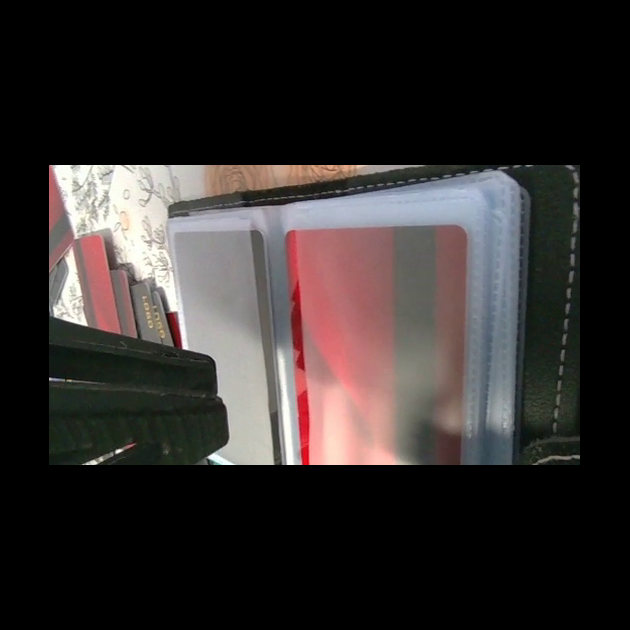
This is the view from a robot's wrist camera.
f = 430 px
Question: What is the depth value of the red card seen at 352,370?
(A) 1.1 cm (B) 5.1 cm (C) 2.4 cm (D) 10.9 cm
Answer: D

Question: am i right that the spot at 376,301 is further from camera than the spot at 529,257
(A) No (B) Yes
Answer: B

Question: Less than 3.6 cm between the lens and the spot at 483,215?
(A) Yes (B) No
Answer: B

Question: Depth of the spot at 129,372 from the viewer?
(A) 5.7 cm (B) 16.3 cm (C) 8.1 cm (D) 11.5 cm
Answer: D

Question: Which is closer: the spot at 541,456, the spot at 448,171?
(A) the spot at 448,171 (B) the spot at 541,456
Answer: B

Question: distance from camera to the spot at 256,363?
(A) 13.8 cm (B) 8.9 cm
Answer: A

